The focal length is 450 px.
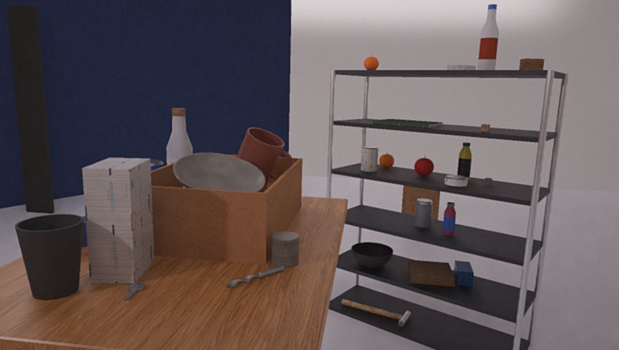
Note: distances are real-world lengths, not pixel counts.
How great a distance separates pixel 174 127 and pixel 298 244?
0.493 metres

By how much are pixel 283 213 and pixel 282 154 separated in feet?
0.521

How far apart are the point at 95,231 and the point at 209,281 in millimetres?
176

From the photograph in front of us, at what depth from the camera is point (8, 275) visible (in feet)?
2.215

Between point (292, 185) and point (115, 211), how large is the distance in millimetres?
405

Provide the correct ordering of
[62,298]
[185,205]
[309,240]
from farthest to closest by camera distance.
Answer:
1. [309,240]
2. [185,205]
3. [62,298]

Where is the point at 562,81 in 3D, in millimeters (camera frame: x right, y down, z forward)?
(954, -354, 1709)

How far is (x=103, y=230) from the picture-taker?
0.643 m

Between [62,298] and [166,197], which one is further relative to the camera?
[166,197]

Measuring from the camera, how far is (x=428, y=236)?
1.852m

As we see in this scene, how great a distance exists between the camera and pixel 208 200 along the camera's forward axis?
738 mm

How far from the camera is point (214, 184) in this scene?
2.850 ft

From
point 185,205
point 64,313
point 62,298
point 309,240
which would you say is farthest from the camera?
point 309,240

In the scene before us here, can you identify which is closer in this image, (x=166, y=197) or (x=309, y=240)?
(x=166, y=197)

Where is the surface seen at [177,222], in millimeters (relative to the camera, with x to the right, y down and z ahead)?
(-220, 78, 753)

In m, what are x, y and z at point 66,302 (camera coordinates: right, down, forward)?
(-0.321, 0.169, 0.600)

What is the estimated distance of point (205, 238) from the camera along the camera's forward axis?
0.751m

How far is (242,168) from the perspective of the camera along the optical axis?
3.010ft

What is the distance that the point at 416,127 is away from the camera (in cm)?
178.3

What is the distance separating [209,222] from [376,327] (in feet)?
4.879

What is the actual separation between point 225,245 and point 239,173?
0.662 feet

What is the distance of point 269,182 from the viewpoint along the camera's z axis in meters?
1.108

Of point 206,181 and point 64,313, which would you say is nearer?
point 64,313
